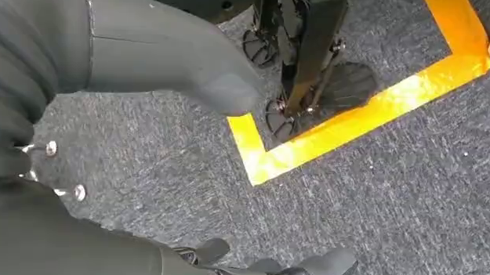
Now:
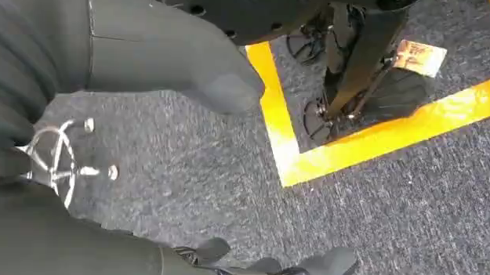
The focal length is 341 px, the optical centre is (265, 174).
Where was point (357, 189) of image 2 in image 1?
[324, 179]
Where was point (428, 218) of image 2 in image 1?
[391, 198]
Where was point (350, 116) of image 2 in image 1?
[309, 109]
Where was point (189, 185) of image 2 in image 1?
[160, 195]
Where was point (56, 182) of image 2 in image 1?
hidden
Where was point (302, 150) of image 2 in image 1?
[267, 149]
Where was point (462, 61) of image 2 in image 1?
[405, 51]
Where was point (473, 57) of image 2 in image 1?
[413, 47]
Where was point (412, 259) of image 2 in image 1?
[382, 239]
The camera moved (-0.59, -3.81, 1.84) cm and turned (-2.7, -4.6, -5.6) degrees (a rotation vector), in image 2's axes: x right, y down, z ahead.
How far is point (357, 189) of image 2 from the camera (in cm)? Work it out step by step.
Match in image 1: (324, 179)
Lens distortion: small
With the camera's turn undone = (324, 179) rotated by (2.7, 4.6, 5.6) degrees = (353, 170)
Shift in y = 170 - 189 = -19 px
Pixels from centre = 170 - 174 = -4 px
Depth = (focal length × move down - pixels from centre × move ahead) / shift = (341 × (-3.81) - (-4) × 1.84) / (-19) = (-1299.21 - (-7.36)) / (-19) = -1291.85 / (-19) = 68.0 cm
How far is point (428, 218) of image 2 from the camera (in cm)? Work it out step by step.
Match in image 1: (391, 198)
Lens distortion: small
With the camera's turn undone = (391, 198) rotated by (2.7, 4.6, 5.6) degrees = (420, 196)
Shift in y = 196 - 218 = -22 px
Pixels from centre = 196 - 174 = 22 px
Depth = (focal length × move down - pixels from centre × move ahead) / shift = (341 × (-3.81) - 22 × 1.84) / (-22) = (-1299.21 - 40.48) / (-22) = -1339.69 / (-22) = 60.9 cm
